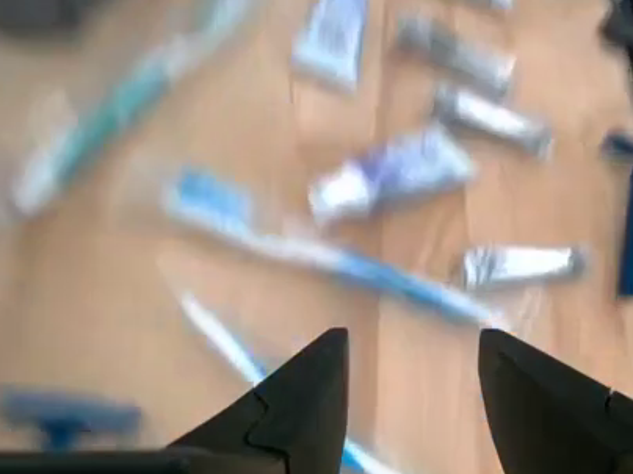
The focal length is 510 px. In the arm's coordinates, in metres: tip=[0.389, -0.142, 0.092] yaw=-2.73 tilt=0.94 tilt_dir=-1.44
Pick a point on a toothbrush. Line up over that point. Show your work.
Toothbrush: at (361, 463)
Spot straight below the gripper: (308, 442)
Gap right in the picture ≈ 0.020 m
Gap up in the picture ≈ -0.007 m
Picture right, in the arm's axes = (cos(yaw), sin(yaw)) = (cos(-2.73), sin(-2.73)) = (-0.916, -0.400)
Picture up, in the arm's axes = (-sin(yaw), cos(yaw)) = (0.400, -0.916)
Move = gap right * picture right + gap up * picture up = 0.020 * (-0.916, -0.400) + (-0.007) * (0.400, -0.916) = (-0.021, -0.002) m
Target = tip + move = (0.389, -0.142) + (-0.021, -0.002) = (0.368, -0.144) m
Distance to move = sqrt((-0.021)^2 + (-0.002)^2) = 0.021 m
Lined up to begin with (within 0.02 m)? 0.021 >= 0.02, so no
